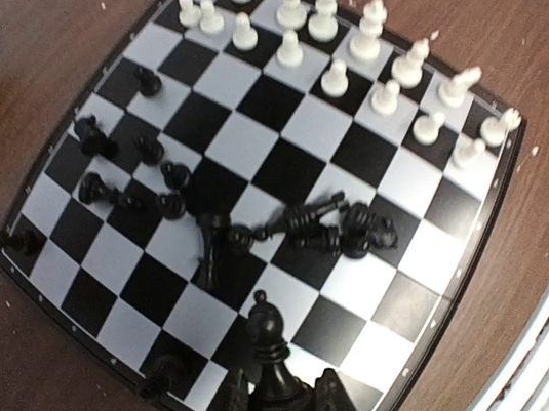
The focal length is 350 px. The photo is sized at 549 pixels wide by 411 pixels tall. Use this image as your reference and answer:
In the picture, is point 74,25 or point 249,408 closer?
point 249,408

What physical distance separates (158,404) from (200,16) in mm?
246

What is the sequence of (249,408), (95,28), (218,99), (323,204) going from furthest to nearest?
(95,28), (218,99), (323,204), (249,408)

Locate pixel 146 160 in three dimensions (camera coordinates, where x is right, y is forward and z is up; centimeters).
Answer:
(-7.4, 18.9, 2.6)

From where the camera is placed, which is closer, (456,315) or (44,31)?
(456,315)

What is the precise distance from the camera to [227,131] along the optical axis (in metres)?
0.20

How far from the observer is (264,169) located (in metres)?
0.19

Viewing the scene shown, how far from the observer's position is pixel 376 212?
18.6 centimetres

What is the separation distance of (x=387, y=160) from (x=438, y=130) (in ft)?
0.14

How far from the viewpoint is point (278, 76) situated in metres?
0.20

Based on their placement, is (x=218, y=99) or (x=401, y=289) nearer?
(x=401, y=289)

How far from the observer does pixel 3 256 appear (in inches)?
7.36

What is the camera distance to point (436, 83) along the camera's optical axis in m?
0.20

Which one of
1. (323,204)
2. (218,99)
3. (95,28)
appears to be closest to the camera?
(323,204)

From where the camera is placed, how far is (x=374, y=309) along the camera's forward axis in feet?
0.58

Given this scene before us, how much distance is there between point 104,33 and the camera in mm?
232

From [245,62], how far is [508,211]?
0.20 metres

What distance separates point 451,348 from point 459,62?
0.20m

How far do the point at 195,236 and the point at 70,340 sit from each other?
106mm

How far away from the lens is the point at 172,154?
0.19 m

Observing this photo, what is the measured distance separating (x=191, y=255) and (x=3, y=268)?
0.466 ft

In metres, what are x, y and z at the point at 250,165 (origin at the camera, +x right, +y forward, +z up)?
(-0.013, 0.192, 0.022)

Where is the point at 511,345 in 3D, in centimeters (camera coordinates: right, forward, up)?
(16.2, 18.5, -9.6)
